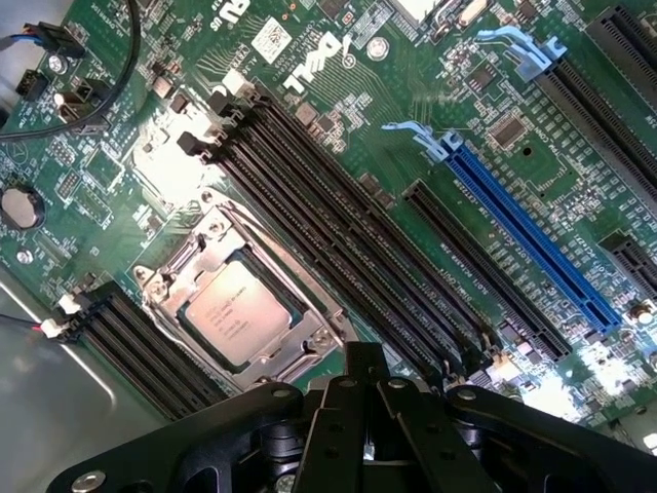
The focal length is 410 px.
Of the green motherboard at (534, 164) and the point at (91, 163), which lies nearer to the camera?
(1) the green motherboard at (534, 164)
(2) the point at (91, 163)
1
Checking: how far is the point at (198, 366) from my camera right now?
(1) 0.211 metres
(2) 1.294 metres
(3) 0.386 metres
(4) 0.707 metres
1
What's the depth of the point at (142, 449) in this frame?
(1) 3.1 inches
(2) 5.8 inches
1
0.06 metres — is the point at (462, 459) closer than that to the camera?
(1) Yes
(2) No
2
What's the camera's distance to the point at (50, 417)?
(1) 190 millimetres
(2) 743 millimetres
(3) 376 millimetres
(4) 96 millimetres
1
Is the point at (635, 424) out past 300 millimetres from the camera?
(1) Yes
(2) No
2
